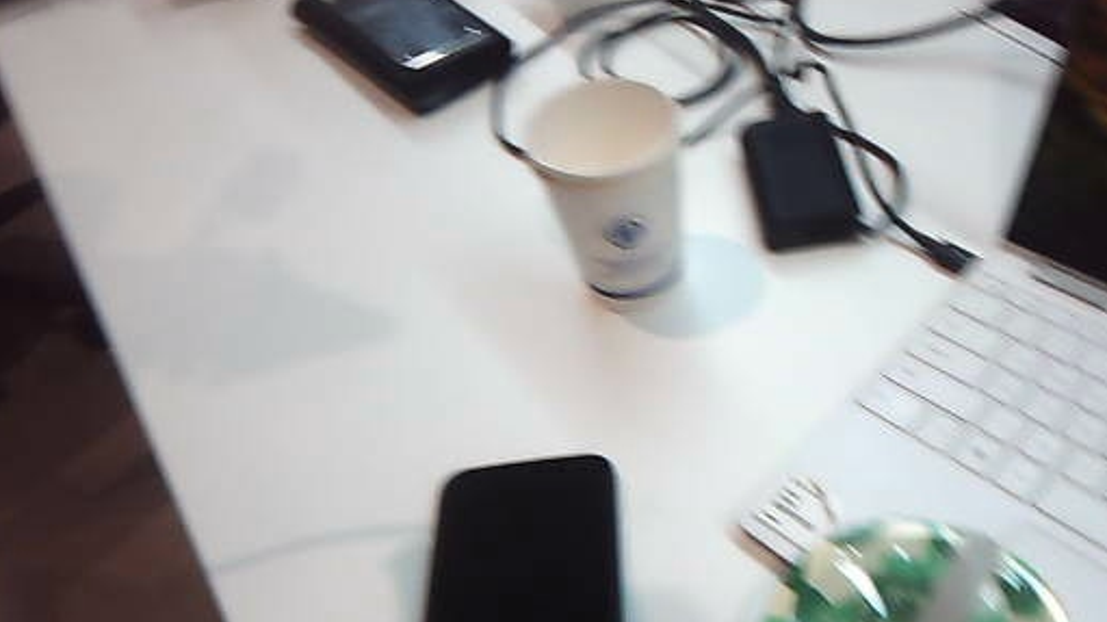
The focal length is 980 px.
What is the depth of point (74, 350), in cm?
164.7
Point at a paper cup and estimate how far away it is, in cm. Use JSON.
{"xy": [607, 137], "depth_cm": 48.0}
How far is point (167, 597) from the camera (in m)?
1.308
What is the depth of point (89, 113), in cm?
68.5
